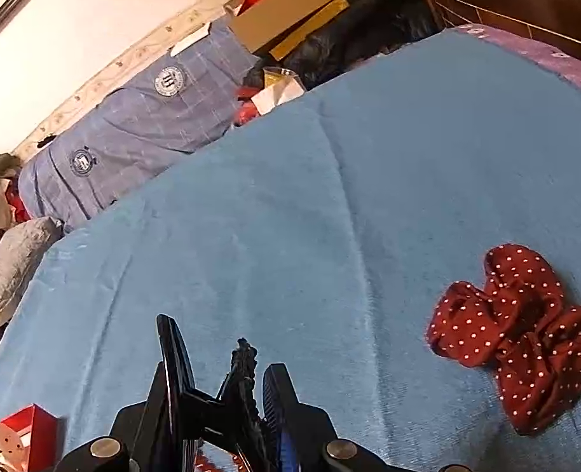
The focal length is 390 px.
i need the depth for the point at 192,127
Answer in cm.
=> 151.3 centimeters
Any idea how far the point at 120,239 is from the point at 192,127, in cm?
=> 110.2 centimeters
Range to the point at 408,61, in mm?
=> 494 millimeters
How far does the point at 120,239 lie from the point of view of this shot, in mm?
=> 519 millimeters
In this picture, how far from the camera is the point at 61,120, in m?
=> 1.770 meters
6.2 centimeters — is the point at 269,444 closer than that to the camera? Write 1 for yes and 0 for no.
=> 0
